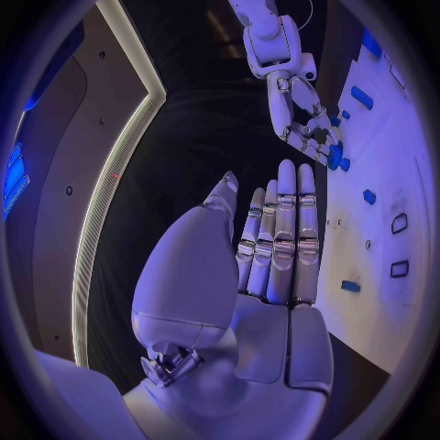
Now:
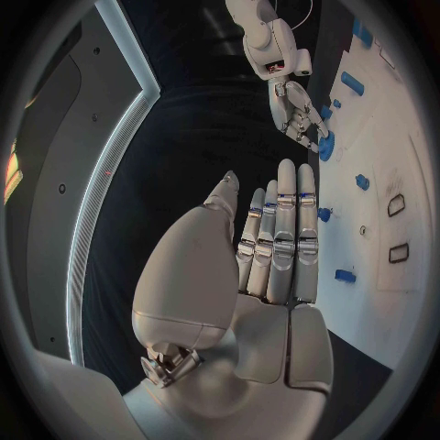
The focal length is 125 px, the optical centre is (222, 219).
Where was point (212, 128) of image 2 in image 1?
[218, 133]
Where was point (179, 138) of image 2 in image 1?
[185, 143]
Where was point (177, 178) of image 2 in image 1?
[184, 182]
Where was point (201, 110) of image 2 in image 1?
[207, 114]
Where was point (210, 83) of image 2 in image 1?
[216, 87]
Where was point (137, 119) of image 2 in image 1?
[143, 123]
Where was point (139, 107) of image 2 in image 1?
[145, 111]
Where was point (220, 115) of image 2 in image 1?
[226, 120]
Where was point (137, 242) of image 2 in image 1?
[144, 245]
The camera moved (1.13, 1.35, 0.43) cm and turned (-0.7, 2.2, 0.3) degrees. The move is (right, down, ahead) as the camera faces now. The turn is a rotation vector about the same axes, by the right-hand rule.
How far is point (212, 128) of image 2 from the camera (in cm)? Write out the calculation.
Match in image 1: (218, 133)
Lens distortion: too large to triangulate
Depth ≈ 72.6 cm
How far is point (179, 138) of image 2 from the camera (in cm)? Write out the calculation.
Match in image 1: (185, 143)
Lens distortion: too large to triangulate
Depth ≈ 77.0 cm
